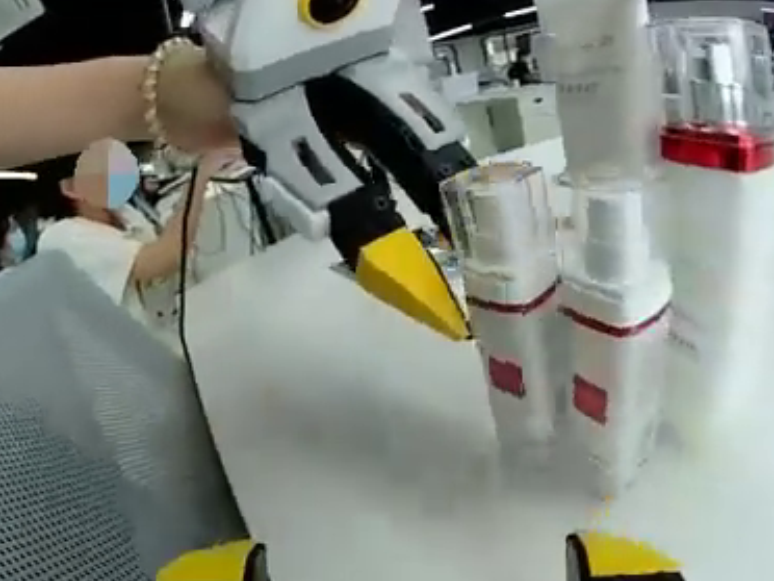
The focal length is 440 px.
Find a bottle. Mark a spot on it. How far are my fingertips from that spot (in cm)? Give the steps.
Where the fingertips would meet: at (452, 532), depth ~ 12.8 cm
Bottle: at (498, 213), depth ~ 11.9 cm
Forward = object depth - fingertip depth = 11.9 - 12.8 = -0.9 cm
Right of the fingertips ~ 1.2 cm
Down from the fingertips ~ -9.5 cm
Straight-line distance = sqrt(forward**2 + right**2 + down**2) = sqrt((-0.9)**2 + 1.2**2 + (-9.5)**2) = 9.6 cm
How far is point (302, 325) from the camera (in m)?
0.36
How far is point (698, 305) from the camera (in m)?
0.13
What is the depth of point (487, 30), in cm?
456.0
